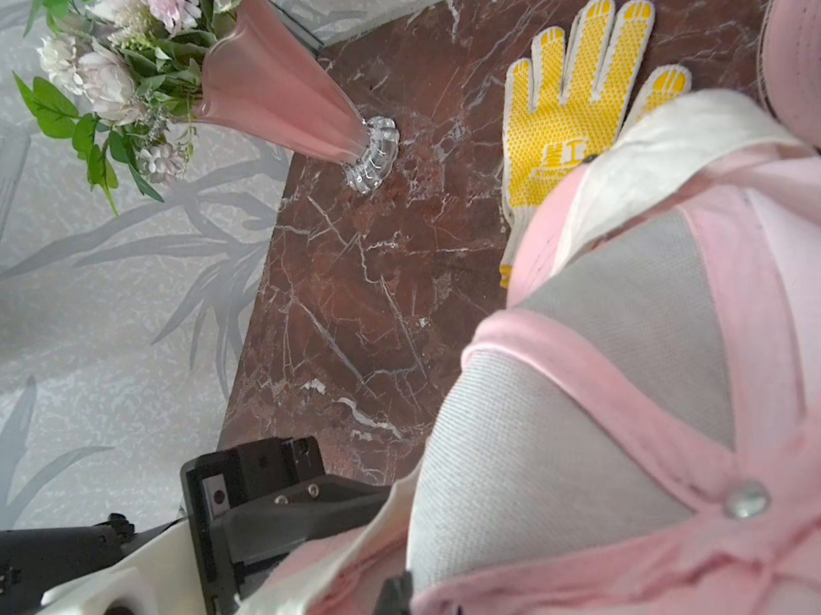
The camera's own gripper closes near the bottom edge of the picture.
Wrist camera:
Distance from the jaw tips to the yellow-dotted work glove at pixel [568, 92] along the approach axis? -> 37.6 centimetres in the pointing direction.
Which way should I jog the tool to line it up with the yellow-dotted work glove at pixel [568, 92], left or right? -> For the yellow-dotted work glove at pixel [568, 92], it's right.
